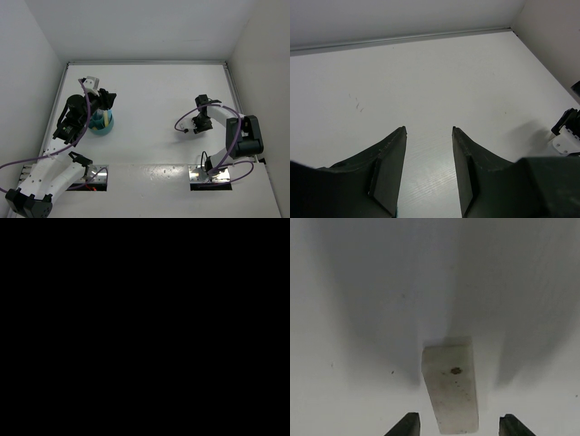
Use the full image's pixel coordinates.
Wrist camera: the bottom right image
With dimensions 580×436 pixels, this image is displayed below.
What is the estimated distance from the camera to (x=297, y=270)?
4.60 inches

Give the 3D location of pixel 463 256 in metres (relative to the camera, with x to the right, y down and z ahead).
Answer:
(0.009, -0.022, 0.109)

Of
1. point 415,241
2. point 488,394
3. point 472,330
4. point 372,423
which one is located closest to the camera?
point 415,241

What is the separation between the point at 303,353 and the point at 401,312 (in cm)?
4.9

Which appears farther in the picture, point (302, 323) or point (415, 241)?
point (302, 323)

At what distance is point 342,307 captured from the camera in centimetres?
12.7

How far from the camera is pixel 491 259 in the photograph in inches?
4.31

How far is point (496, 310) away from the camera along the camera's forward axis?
123 mm

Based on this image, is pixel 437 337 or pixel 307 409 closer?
pixel 437 337

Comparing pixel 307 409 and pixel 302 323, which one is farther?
pixel 307 409

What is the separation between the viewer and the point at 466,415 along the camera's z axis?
155 mm

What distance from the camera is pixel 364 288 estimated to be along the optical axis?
120mm

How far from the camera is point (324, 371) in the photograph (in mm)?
154

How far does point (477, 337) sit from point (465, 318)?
1.1 cm

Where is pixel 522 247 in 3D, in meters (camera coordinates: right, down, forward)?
(0.027, -0.024, 0.106)

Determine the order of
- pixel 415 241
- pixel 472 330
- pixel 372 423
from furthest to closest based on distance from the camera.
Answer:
pixel 372 423 → pixel 472 330 → pixel 415 241

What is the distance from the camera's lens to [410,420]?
128 millimetres

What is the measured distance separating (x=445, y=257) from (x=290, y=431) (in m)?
0.145

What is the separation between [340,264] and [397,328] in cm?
3.2

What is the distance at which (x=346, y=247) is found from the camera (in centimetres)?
11.0

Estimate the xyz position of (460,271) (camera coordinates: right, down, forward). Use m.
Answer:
(0.009, -0.018, 0.113)

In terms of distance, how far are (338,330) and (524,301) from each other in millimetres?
72
